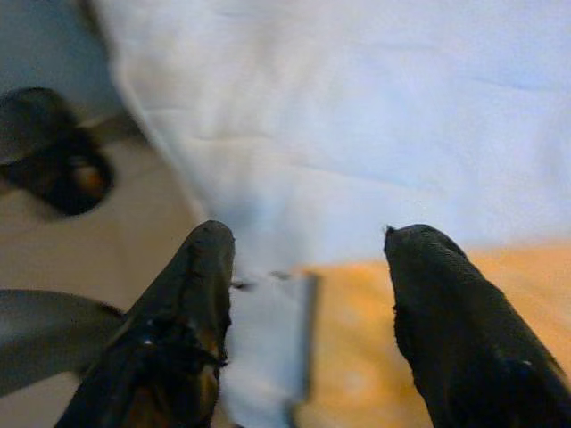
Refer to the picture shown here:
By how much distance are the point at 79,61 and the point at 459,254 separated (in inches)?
41.95

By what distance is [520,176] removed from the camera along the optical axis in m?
0.161

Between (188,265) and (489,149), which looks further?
(489,149)

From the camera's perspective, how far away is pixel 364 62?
0.713 feet

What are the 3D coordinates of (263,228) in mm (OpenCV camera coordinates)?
(-11, 9, 183)

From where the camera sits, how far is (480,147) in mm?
173

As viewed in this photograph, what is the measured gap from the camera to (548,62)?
0.191m

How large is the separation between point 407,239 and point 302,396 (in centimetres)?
9.3

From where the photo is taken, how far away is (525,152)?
6.56 inches

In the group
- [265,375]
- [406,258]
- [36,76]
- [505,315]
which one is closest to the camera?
[505,315]

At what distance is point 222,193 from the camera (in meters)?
0.202

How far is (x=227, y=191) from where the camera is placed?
0.660 ft

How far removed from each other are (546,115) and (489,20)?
0.080 meters

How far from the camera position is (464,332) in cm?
6.4

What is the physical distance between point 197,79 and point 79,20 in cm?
82.2

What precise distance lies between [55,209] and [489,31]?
1.123 m

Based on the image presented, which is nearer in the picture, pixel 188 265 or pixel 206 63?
pixel 188 265

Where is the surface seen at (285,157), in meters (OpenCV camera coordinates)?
(0.001, -0.029, 0.196)

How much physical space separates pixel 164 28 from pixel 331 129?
19.7 centimetres

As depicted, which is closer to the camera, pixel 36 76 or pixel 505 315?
pixel 505 315

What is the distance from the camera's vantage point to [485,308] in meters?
0.064

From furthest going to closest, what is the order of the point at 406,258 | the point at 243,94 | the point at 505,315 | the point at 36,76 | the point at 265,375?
1. the point at 36,76
2. the point at 243,94
3. the point at 265,375
4. the point at 406,258
5. the point at 505,315

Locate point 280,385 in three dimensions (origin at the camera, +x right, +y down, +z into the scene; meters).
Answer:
(-0.002, 0.076, 0.154)
